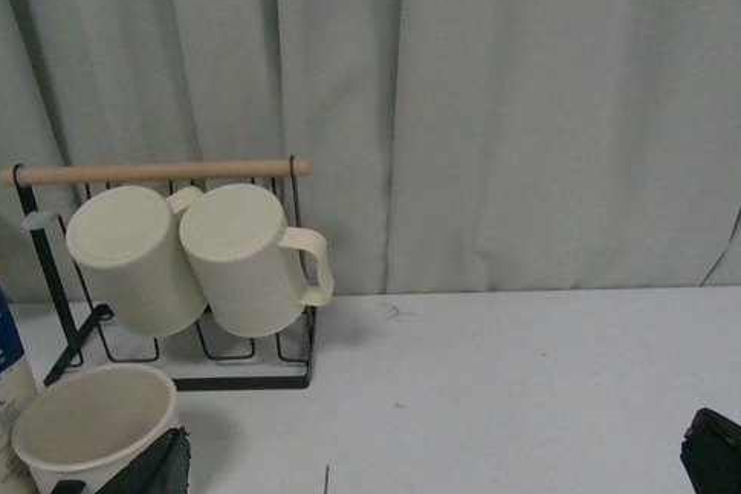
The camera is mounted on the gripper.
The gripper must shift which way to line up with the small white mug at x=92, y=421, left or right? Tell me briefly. Left!
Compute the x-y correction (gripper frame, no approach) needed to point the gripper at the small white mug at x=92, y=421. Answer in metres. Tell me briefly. Go 0.193 meters to the left and 0.212 meters down.
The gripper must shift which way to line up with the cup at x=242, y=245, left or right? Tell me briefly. Left!
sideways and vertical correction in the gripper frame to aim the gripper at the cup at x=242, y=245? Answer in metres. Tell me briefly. It's 0.092 meters to the left and 0.110 meters down.
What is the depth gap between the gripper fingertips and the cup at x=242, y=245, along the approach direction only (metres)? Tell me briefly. Roughly 0.302 meters ahead of the tips.
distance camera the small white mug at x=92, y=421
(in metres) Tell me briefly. Roughly 0.413 meters.
